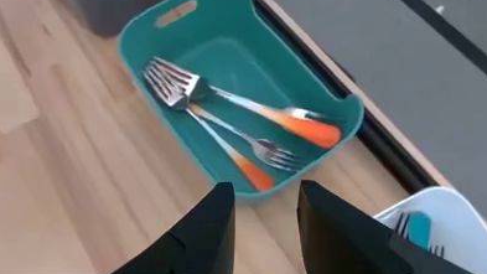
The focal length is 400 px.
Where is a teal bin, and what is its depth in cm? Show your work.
Position in the image: (203, 30)
Opposite edges: (174, 135), (284, 42)
Span in pixels = √((284 - 174)² + (135 - 42)²) = 144 px
True span ≈ 14.4 cm
Depth = focal length × true span / span in pixels = 400 × 14.4 / 144 = 40.0 cm
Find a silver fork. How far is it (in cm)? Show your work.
Position in the image: (167, 89)
Opposite edges: (145, 68), (266, 189)
Span in pixels = √((266 - 145)² + (189 - 68)²) = 171 px
True span ≈ 17.2 cm
Depth = focal length × true span / span in pixels = 400 × 17.2 / 171 = 40.2 cm
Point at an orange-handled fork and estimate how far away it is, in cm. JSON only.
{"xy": [294, 118], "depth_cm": 37.3}
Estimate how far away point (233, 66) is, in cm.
43.7
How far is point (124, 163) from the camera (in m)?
0.39
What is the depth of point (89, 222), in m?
0.37
